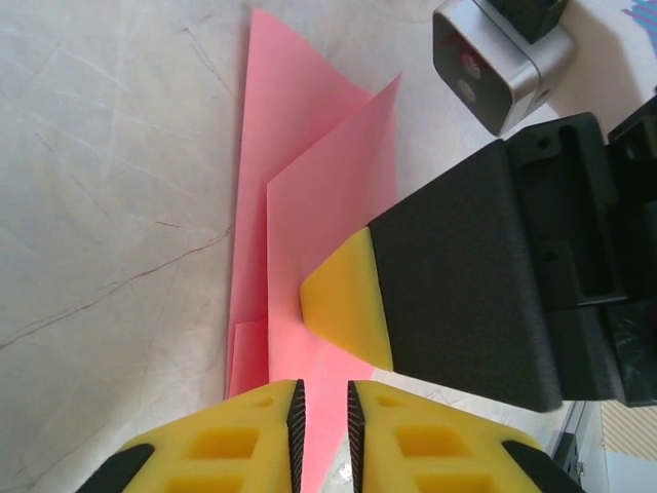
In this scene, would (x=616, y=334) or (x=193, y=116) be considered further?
(x=193, y=116)

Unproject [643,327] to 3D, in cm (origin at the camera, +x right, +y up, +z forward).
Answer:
(7.0, -1.7, 8.7)

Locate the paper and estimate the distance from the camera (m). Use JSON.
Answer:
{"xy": [308, 205], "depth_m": 0.147}

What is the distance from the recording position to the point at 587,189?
0.290 feet

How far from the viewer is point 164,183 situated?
0.107m

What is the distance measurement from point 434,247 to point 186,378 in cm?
7.4

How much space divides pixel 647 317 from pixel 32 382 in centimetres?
13.1

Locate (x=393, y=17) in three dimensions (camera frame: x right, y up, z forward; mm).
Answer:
(36, 116, 202)

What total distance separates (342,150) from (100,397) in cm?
11.9

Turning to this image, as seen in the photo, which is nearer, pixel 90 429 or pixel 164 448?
pixel 164 448

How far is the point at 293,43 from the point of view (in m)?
0.146

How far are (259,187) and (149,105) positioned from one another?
0.040 meters

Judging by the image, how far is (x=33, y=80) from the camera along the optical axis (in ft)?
0.280

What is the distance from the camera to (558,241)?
8.7 centimetres

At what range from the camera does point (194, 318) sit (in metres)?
0.111

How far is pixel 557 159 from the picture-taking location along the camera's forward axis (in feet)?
0.303

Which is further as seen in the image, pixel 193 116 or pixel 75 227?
pixel 193 116

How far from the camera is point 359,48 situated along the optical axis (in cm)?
17.7
